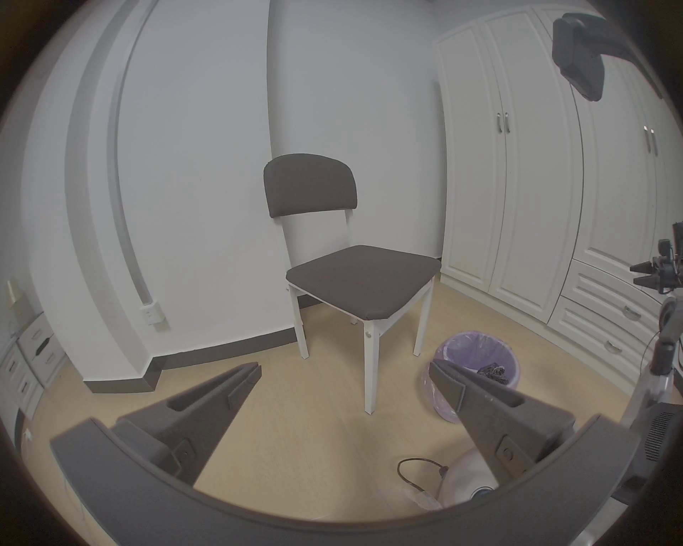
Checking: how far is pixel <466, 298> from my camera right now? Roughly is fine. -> ~107 cm
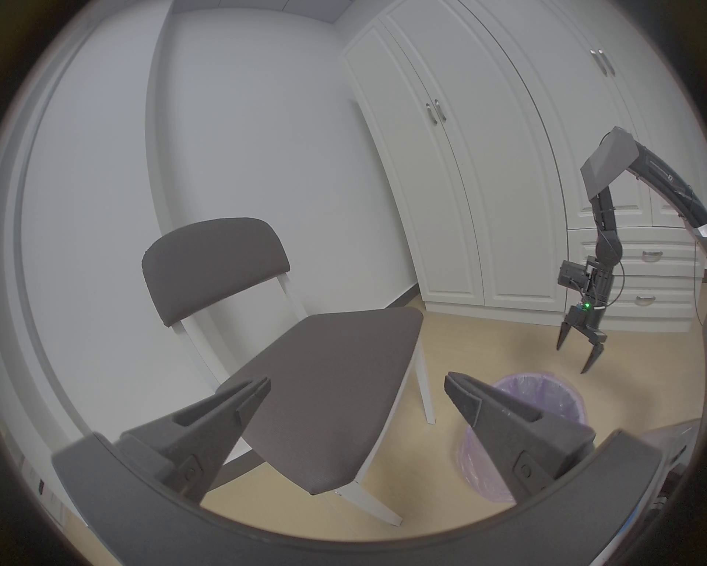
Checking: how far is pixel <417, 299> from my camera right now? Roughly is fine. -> ~141 cm
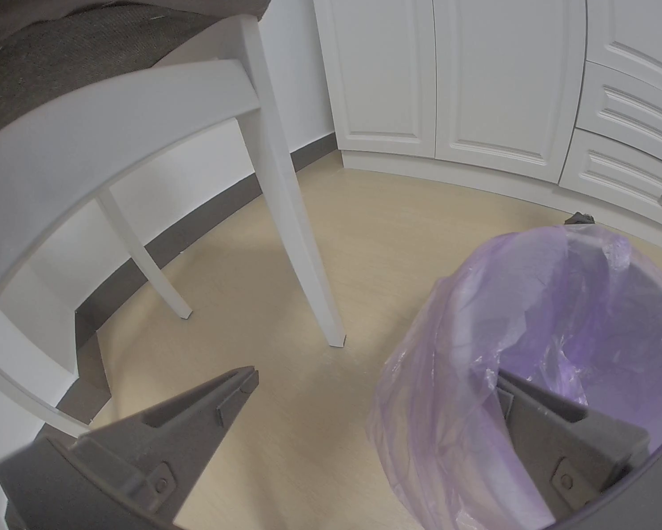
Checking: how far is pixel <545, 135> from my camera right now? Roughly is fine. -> ~40 cm
